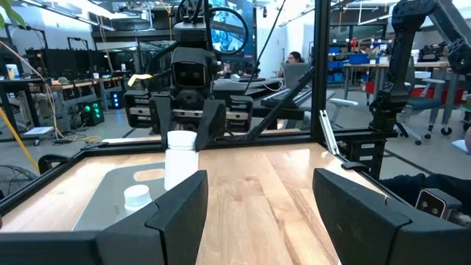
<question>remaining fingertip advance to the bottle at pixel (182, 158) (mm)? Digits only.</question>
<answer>156</answer>
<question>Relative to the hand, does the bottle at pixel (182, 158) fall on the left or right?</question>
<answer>left</answer>
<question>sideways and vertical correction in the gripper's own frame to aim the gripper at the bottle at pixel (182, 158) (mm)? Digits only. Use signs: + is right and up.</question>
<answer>(-76, -66)</answer>
